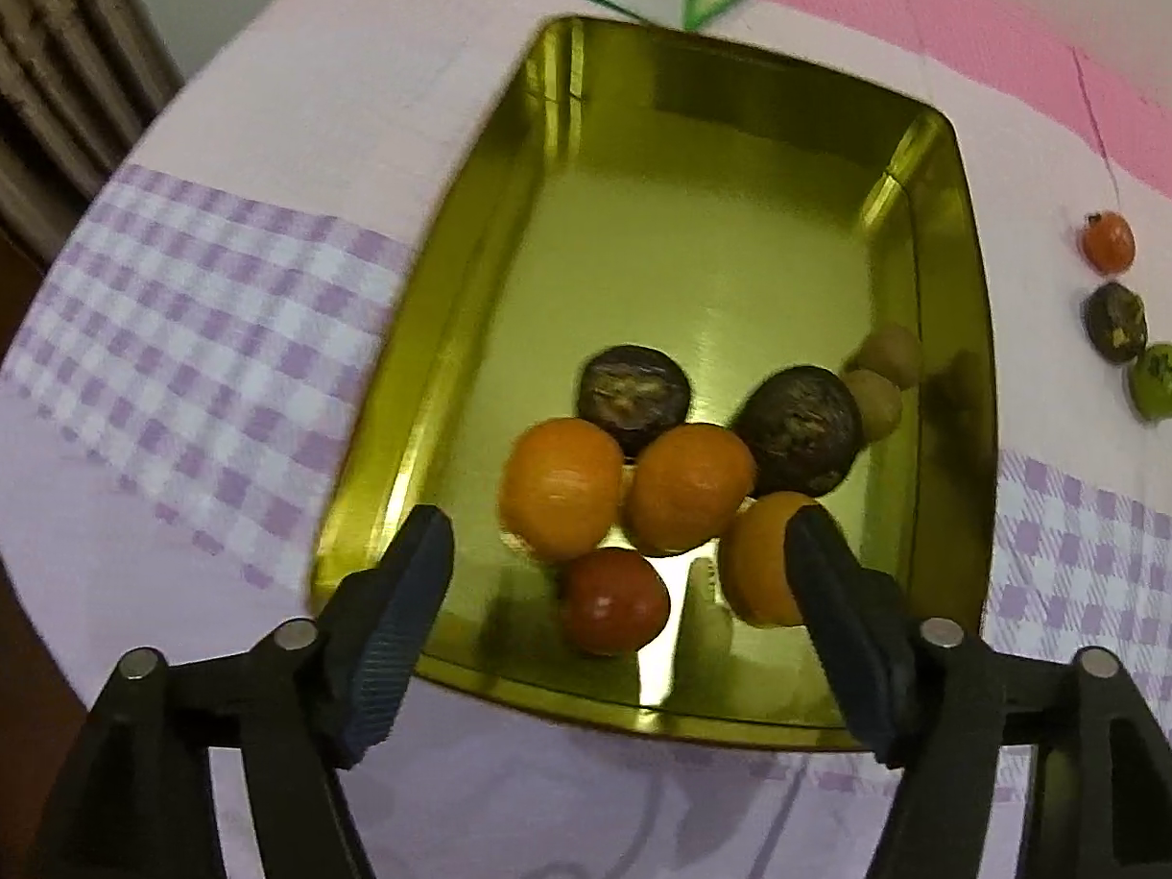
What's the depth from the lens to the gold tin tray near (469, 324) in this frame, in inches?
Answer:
Roughly 8.0 inches.
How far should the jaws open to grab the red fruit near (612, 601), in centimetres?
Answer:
About 2.9 centimetres, judging by the image.
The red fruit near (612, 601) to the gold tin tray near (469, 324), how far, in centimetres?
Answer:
About 10.8 centimetres apart.
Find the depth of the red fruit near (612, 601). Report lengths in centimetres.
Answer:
I'd say 14.7 centimetres.
